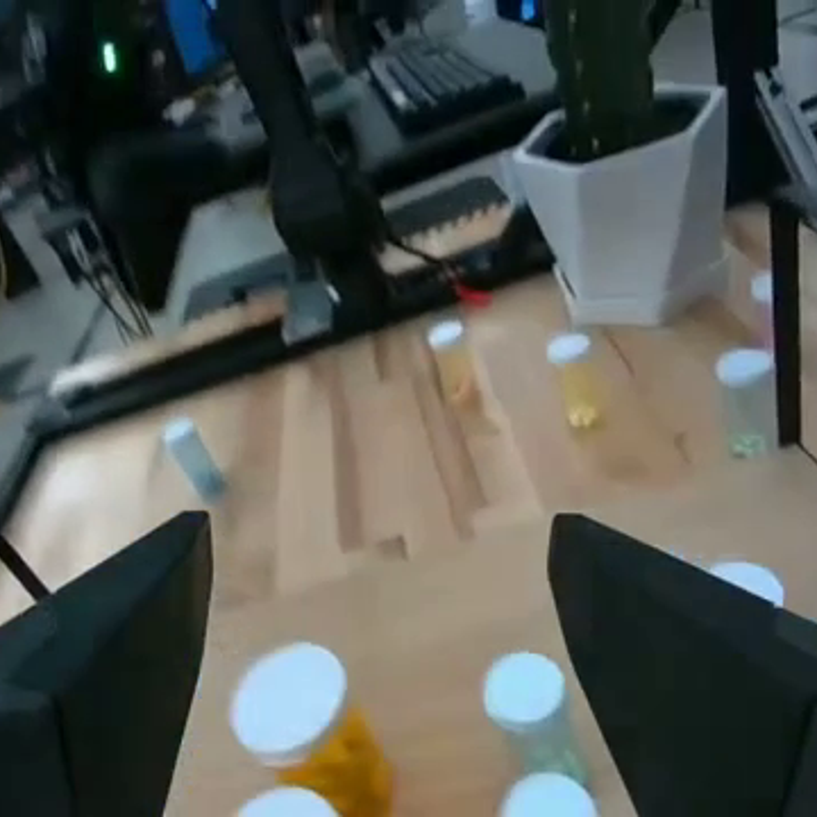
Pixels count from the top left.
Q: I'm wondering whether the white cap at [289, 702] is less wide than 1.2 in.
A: No
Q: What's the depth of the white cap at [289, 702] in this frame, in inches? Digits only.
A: 10.4
